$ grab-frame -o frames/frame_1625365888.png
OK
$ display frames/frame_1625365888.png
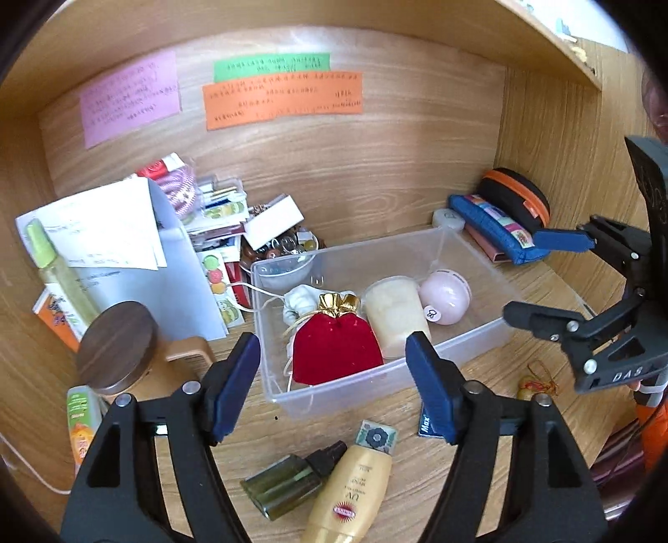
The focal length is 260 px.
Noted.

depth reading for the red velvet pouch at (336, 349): 21.0cm
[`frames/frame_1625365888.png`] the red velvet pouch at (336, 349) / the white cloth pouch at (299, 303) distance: 6.2cm
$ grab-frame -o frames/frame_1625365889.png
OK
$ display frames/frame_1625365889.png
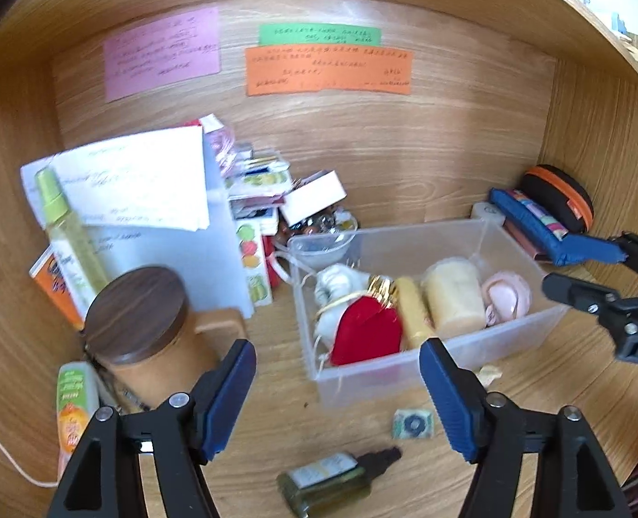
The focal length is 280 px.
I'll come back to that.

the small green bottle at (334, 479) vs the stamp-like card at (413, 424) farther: the stamp-like card
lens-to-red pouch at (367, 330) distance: 21.8cm
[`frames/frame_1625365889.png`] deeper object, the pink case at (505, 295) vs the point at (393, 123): the point at (393, 123)
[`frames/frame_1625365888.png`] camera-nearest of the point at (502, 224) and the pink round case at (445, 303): the pink round case at (445, 303)
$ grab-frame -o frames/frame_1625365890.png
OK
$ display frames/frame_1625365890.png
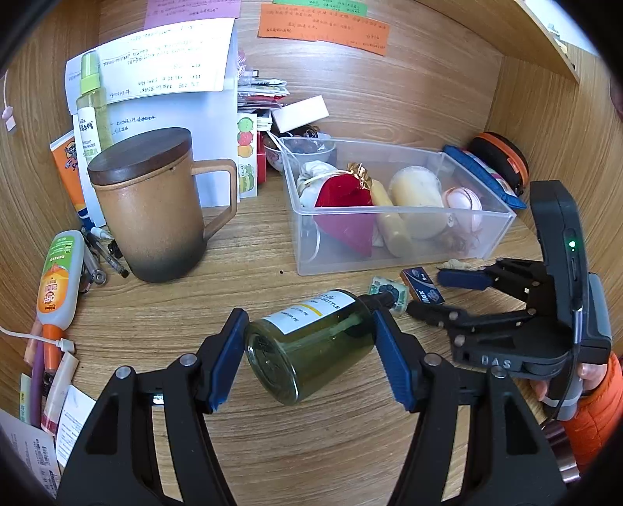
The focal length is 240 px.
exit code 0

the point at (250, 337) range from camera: 9.8cm
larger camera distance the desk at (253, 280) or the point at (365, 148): the point at (365, 148)
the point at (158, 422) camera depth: 10.3cm
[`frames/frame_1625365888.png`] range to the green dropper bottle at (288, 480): 13.5cm
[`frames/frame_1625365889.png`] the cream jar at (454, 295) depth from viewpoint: 24.1cm
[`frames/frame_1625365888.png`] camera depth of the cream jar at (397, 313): 23.4cm
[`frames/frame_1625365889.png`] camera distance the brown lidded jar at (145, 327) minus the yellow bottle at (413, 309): -10.3cm
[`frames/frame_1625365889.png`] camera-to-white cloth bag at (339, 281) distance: 26.1cm
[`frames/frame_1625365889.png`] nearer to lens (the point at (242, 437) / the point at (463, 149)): the point at (242, 437)
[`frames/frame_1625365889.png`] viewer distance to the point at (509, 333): 19.4cm
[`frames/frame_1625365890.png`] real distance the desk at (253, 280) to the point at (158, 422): 14.1cm
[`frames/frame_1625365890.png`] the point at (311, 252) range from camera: 18.9cm
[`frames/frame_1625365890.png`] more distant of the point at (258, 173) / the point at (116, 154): the point at (258, 173)
